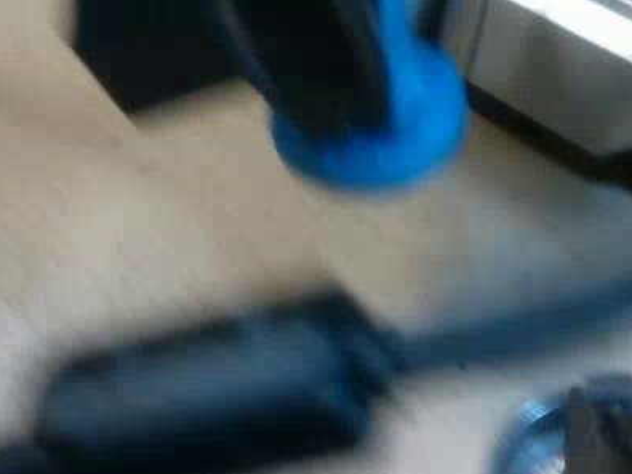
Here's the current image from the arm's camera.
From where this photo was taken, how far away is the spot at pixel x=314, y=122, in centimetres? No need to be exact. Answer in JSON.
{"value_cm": 23}
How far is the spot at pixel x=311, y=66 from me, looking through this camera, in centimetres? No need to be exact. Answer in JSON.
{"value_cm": 21}
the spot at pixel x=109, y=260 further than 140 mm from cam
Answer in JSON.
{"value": true}
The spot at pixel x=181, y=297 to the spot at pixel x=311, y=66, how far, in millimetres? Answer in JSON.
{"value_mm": 136}
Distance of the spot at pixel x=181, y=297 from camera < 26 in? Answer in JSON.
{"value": true}
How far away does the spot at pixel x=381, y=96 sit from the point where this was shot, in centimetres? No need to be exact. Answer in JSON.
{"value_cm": 22}
